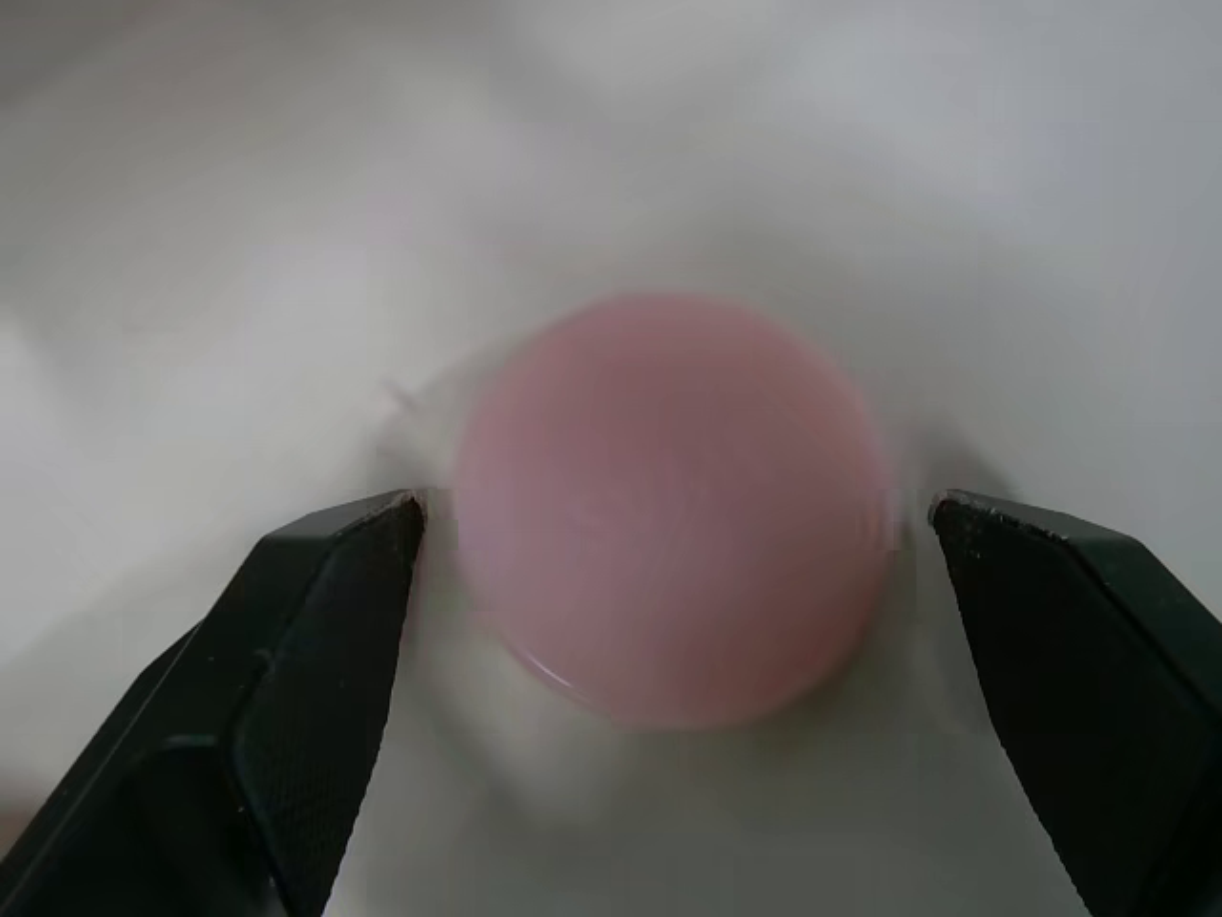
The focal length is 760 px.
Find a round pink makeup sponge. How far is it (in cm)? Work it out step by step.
Location: (673, 495)
Endpoints: (457, 511), (890, 511)
Size in pixels = 890 - 457 = 433 px
True size ~ 5.0 cm
Distance = focal length * true size / size in pixels = 760 * 5.0 / 433 = 8.8 cm
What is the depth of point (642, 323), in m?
0.09
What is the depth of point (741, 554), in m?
0.08
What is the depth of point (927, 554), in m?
0.10
